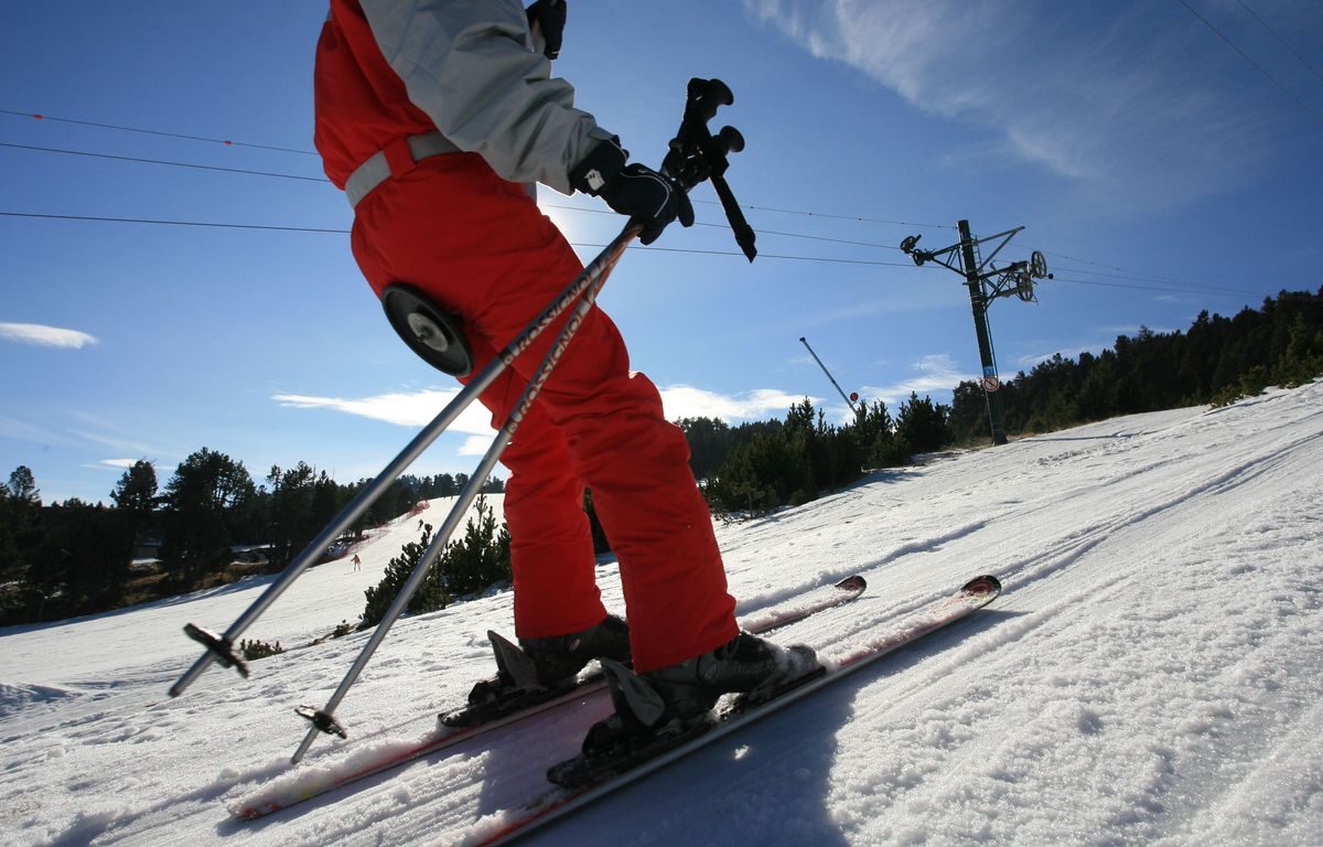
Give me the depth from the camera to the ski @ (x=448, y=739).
~1206 millimeters.
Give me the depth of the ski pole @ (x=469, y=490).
~1169 millimeters.
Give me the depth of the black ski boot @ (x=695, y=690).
~1042 millimeters.
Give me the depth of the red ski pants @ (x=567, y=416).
~1129 millimeters.
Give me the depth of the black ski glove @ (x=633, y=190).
~1105 millimeters.
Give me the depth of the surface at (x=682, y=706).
~1035 millimeters.
